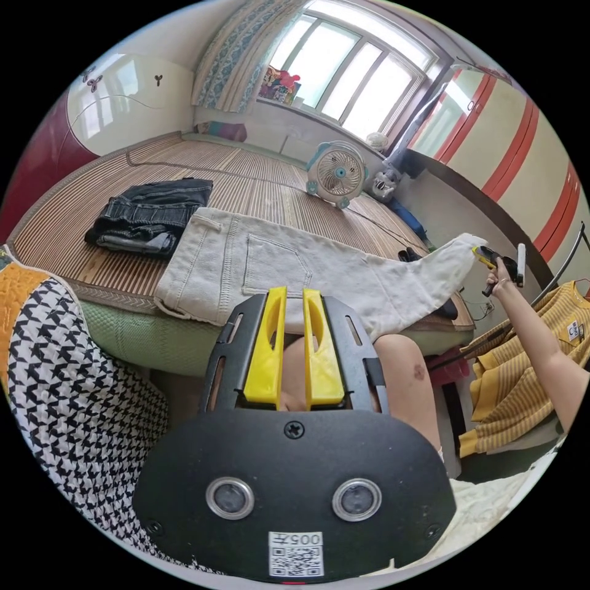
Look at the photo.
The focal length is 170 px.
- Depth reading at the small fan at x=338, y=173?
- Approx. 74.6 cm
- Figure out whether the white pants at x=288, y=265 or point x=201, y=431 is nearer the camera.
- Point x=201, y=431
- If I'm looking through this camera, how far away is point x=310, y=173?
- Approx. 74.9 cm
